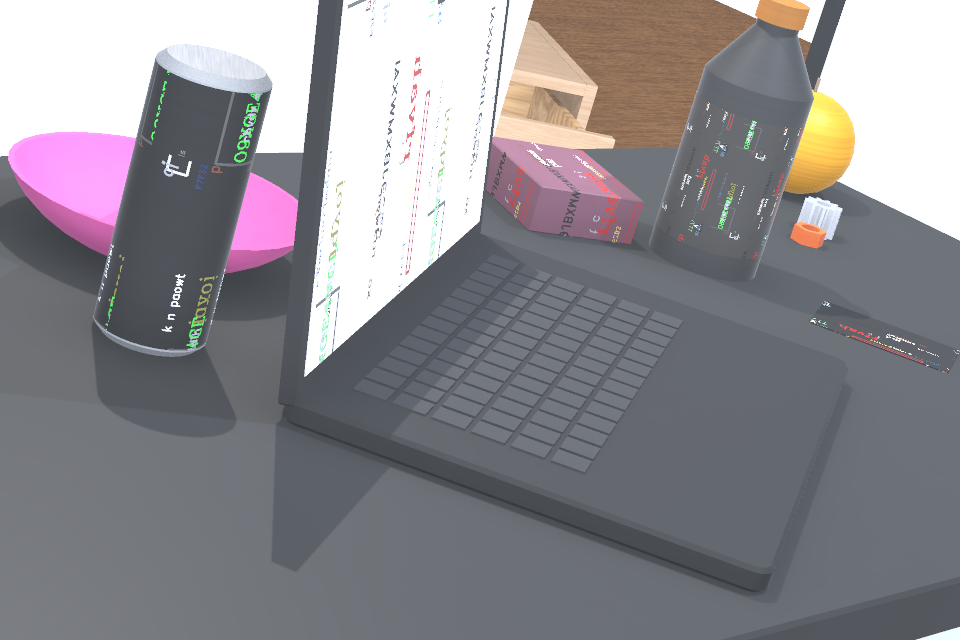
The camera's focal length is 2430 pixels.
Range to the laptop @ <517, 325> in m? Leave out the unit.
1.24
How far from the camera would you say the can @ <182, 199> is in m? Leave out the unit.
1.07
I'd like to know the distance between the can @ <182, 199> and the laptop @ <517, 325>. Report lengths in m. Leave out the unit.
0.23
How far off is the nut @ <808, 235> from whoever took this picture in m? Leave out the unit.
1.58
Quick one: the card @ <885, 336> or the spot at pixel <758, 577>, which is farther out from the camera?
card @ <885, 336>
